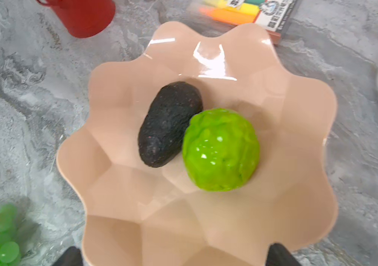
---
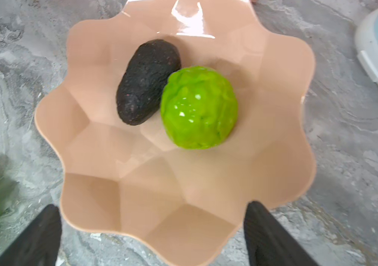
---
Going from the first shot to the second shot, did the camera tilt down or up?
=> Down
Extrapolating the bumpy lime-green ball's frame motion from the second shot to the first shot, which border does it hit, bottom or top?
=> Bottom
